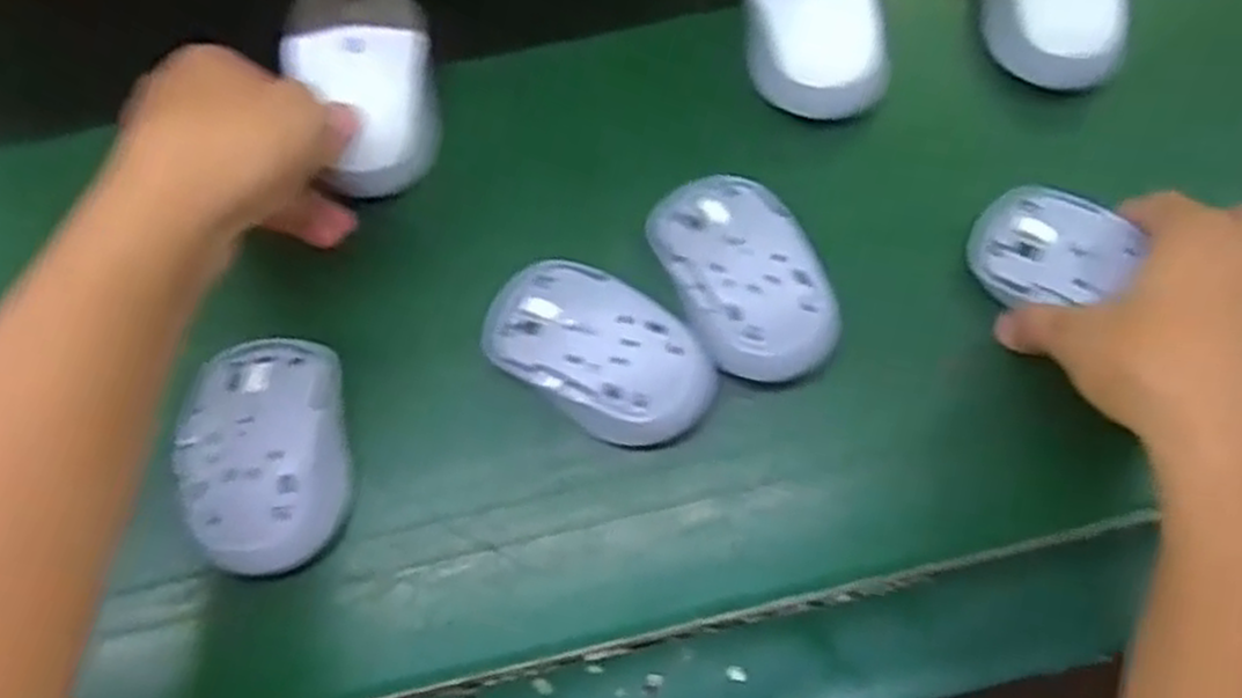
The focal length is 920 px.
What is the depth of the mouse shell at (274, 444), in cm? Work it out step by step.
Opposite edges: (261, 340), (261, 578)
Actual size ≈ 10.3 cm
Size in pixels = 578 - 340 = 238 px
Depth = focal length * actual size / size in pixels = 920 * 10.3 / 238 = 39.8 cm
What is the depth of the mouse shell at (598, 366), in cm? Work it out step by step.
Opposite edges: (506, 283), (698, 423)
Actual size ≈ 10.7 cm
Size in pixels = sqrt((698 - 506)^2 + (423 - 283)^2) = 238 px
Depth = focal length * actual size / size in pixels = 920 * 10.7 / 238 = 41.4 cm
